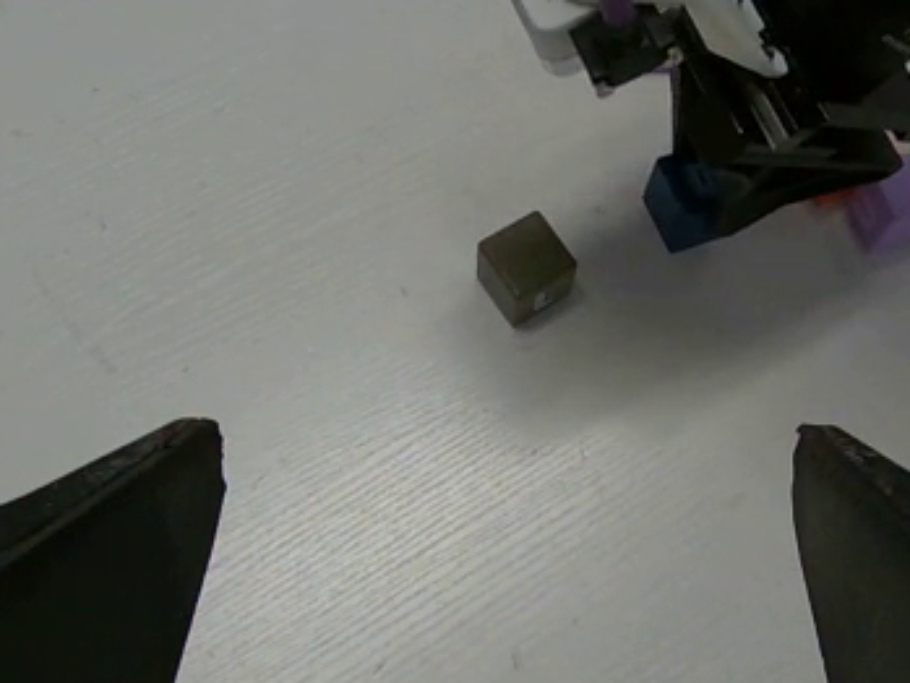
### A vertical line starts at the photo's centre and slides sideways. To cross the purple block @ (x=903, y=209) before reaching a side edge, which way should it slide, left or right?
right

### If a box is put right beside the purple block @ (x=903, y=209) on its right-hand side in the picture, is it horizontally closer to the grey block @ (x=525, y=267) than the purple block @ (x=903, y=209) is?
no

